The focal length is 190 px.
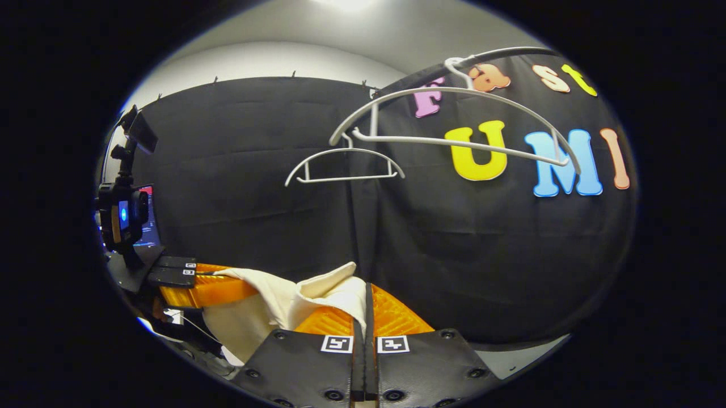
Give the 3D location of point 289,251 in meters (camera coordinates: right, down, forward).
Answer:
(-0.431, 0.285, 0.961)

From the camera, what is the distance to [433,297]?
0.986 metres

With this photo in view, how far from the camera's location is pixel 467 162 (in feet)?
2.548

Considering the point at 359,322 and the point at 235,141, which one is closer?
the point at 359,322

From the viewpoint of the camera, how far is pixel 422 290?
1.050 m

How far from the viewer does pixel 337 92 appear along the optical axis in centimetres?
105.8

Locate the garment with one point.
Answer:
(271, 309)

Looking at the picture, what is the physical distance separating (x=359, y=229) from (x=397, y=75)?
98.46 inches

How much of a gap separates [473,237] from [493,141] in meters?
0.536

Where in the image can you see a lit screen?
[151,226]

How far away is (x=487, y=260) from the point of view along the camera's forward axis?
2.347 ft

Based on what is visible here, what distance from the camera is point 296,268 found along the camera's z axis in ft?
3.203

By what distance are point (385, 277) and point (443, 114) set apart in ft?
4.267

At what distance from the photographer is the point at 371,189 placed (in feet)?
4.145

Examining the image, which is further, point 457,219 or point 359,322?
point 457,219

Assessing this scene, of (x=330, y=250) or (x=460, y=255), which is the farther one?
(x=330, y=250)

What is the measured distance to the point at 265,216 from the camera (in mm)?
882

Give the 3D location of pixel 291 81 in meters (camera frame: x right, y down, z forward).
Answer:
(-0.505, -0.997, 0.883)

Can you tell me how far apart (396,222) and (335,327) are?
114.1 cm
